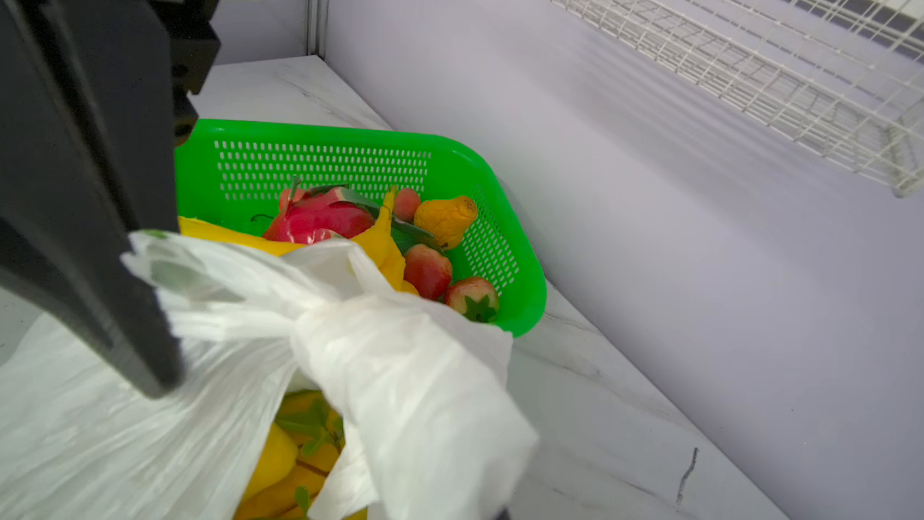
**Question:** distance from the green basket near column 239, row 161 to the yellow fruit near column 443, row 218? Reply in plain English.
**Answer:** As the crow flies, the green basket near column 239, row 161 to the yellow fruit near column 443, row 218 is 9 inches.

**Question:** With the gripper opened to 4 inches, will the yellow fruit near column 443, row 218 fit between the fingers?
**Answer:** Yes

